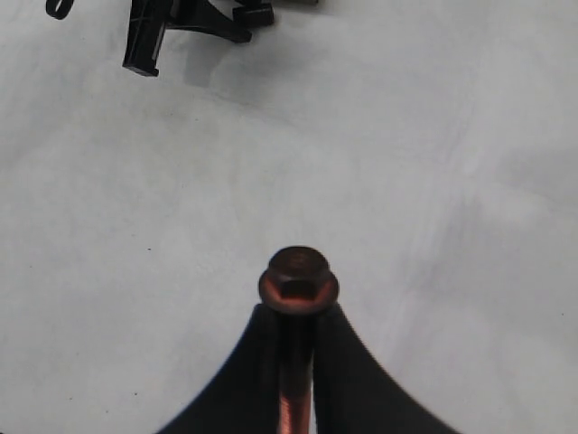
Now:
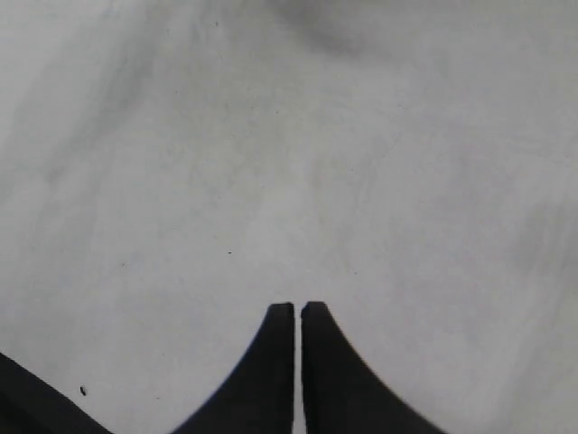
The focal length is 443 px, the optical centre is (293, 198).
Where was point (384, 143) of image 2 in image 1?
[294, 151]
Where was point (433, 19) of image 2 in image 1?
[331, 54]
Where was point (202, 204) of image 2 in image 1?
[123, 205]
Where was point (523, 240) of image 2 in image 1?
[403, 229]
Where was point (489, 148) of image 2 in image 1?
[376, 157]
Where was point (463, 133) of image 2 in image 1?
[357, 145]
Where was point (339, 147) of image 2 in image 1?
[255, 154]
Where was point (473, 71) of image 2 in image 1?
[363, 97]
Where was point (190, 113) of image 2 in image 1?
[110, 119]
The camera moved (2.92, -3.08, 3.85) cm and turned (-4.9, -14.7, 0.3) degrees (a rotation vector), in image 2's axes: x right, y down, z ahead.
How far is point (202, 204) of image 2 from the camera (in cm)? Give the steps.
Match in image 1: (123, 205)
Lens distortion: small
Without the rotation = (123, 205) rotated by (4.9, 14.7, -0.3) degrees = (244, 168)
Disparity in x = 244 - 202 = 42 px
Pixels from centre = 244 - 293 = -49 px
Depth = (focal length * move right - pixels from centre * move ahead) / disparity = (443 * 2.92 - (-49) * 3.85) / 42 = (1293.56 - (-188.65)) / 42 = 1482.21 / 42 = 35.3 cm
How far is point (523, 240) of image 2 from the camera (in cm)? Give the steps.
Match in image 1: (403, 229)
Lens distortion: small
Without the rotation = (403, 229) rotated by (4.9, 14.7, -0.3) degrees = (535, 191)
Disparity in y = 191 - 240 = -49 px
Pixels from centre = 191 - 198 = -7 px
Depth = (focal length * move down - pixels from centre * move ahead) / disparity = (443 * (-3.08) - (-7) * 3.85) / (-49) = (-1364.44 - (-26.95)) / (-49) = -1337.49 / (-49) = 27.3 cm
